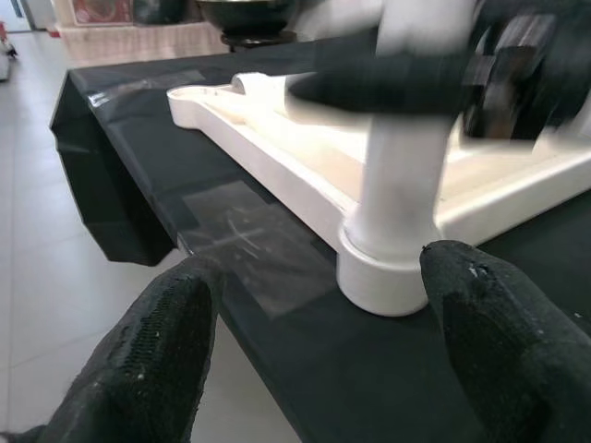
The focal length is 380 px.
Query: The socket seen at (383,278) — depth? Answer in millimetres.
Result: 197
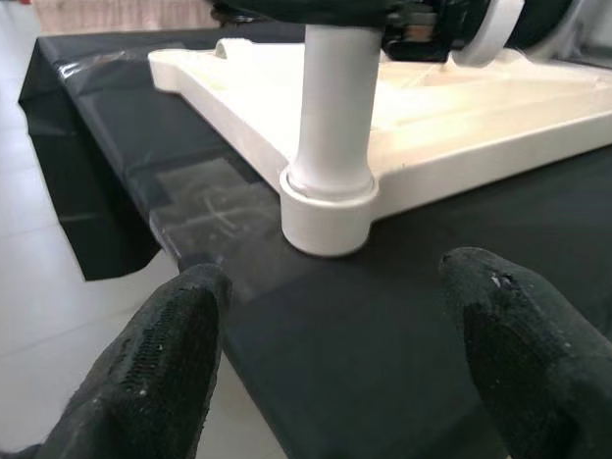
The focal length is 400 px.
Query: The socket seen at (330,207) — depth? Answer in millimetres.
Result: 197
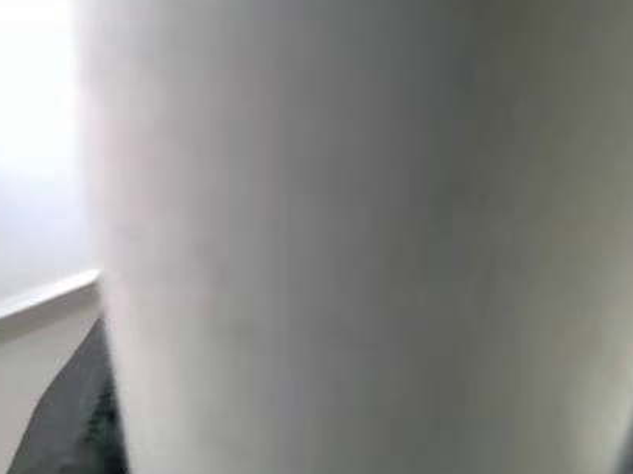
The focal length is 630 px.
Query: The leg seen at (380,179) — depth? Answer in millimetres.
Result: 50
